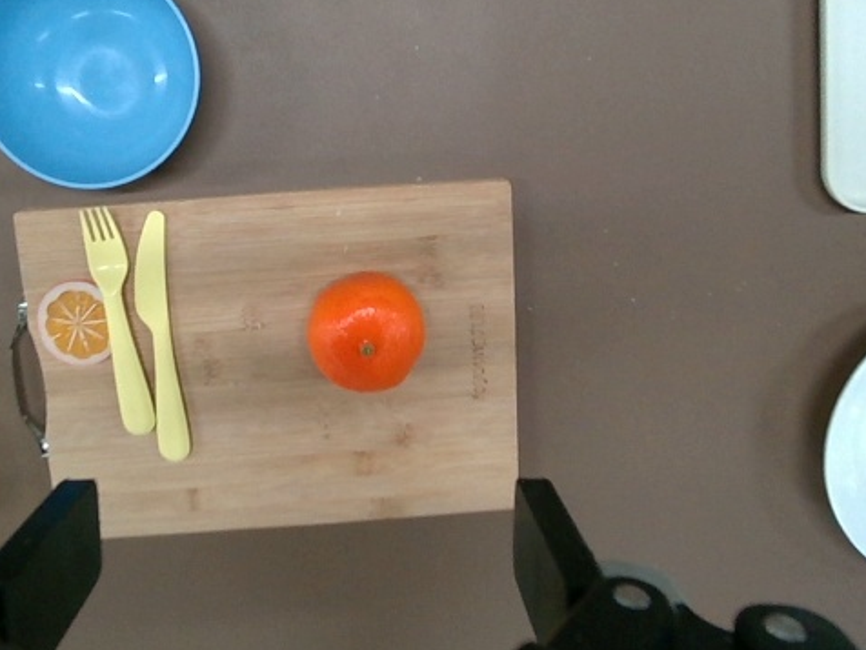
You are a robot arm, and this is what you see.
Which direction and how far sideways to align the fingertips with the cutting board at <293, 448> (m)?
I'd say 0.032 m to the left.
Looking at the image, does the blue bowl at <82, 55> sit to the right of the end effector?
no
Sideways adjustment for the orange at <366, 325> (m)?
Maybe 0.018 m to the right.
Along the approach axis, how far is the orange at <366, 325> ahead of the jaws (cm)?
Still 25.7 cm.
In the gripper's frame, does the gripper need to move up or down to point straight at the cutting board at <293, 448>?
You'd move down.
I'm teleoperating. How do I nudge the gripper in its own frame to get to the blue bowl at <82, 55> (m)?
Go 0.162 m to the left, 0.146 m up and 0.295 m forward.
